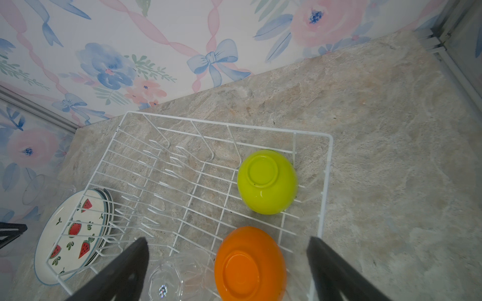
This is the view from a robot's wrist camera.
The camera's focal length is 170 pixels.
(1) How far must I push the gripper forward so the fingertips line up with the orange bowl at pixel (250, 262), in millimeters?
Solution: Around 81 millimeters forward.
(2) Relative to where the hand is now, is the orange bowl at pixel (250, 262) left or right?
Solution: Looks like right.
